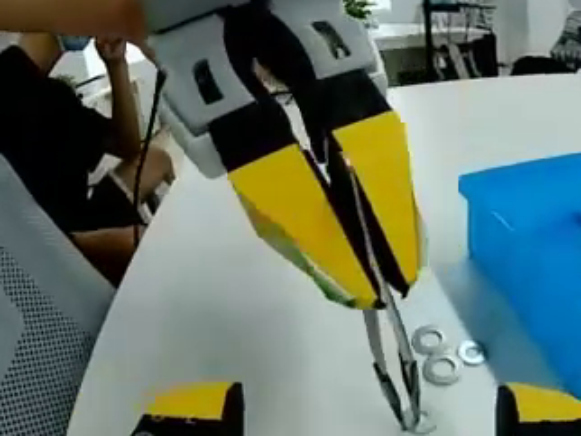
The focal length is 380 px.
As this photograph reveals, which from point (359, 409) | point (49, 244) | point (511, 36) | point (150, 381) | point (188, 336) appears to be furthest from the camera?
point (511, 36)

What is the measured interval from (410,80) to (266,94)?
280.9cm

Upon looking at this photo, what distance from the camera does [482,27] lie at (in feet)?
6.296

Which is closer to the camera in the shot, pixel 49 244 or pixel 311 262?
pixel 311 262

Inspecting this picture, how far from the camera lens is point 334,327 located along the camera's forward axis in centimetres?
20.3

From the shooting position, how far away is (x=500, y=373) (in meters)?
0.146

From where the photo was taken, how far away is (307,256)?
8.9cm

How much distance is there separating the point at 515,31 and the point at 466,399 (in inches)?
192.99

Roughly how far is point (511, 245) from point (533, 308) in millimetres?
34

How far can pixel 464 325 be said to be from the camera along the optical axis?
17.9 cm

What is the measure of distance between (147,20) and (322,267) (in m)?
0.122

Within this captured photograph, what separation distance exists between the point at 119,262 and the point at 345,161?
25.53 inches

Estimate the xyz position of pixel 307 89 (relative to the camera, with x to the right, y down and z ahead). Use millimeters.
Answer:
(4, -41, 118)

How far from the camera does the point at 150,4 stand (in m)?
0.124

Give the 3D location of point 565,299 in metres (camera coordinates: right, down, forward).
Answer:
(0.109, 0.034, 0.122)

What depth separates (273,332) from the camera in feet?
0.691

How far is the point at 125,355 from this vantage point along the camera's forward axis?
21.5cm

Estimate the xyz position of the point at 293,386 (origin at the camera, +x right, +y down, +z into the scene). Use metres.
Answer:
(-0.002, 0.082, 0.174)

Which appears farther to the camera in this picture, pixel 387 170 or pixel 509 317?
pixel 509 317

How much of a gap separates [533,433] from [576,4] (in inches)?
95.28

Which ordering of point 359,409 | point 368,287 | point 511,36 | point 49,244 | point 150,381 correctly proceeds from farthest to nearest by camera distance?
point 511,36, point 49,244, point 150,381, point 359,409, point 368,287

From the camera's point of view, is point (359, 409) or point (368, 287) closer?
point (368, 287)

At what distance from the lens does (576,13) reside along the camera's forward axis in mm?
1474
